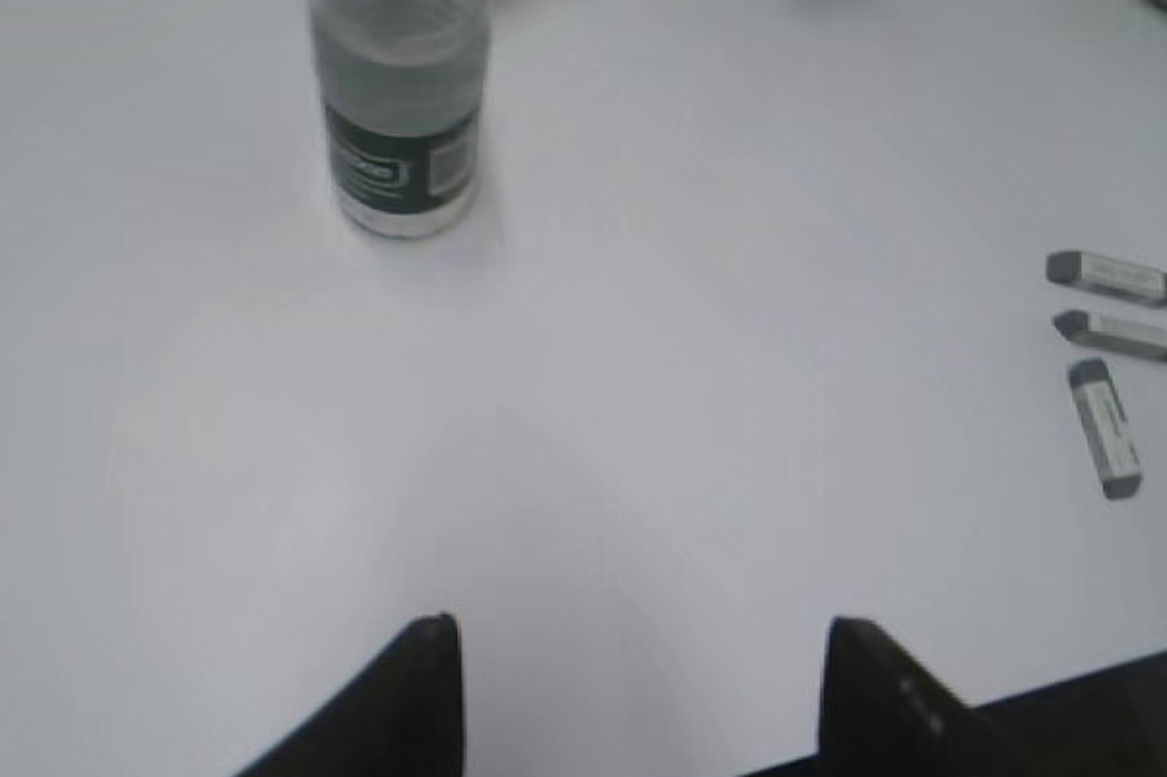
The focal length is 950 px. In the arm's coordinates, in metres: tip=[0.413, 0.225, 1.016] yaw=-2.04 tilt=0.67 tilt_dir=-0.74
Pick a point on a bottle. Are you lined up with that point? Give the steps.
Bottle: at (402, 62)
Going straight down, the gripper lands at: (489, 694)
Offset right in the image ≈ -0.044 m
Offset up in the image ≈ 0.193 m
Image right, in the arm's axes = (cos(yaw), sin(yaw)) = (cos(-2.04), sin(-2.04)) = (-0.452, -0.892)
Image up, in the arm's axes = (-sin(yaw), cos(yaw)) = (0.892, -0.452)
Move = offset right · image right + offset up · image up = -0.044 · (-0.452, -0.892) + 0.193 · (0.892, -0.452) = (0.192, -0.048) m
Target = tip + move = (0.413, 0.225) + (0.192, -0.048) = (0.605, 0.177) m
Distance to move = √(0.192² + (-0.048)²) = 0.198 m
Lined up (within 0.02 m)? 0.198 ≥ 0.02, so no
